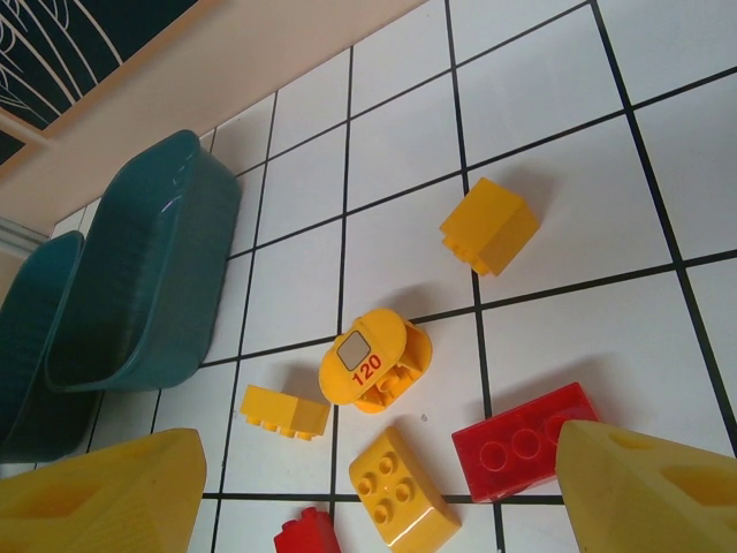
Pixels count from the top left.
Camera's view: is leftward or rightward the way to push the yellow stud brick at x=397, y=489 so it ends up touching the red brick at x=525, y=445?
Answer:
Rightward.
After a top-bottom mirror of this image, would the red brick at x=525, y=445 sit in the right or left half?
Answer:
Right.
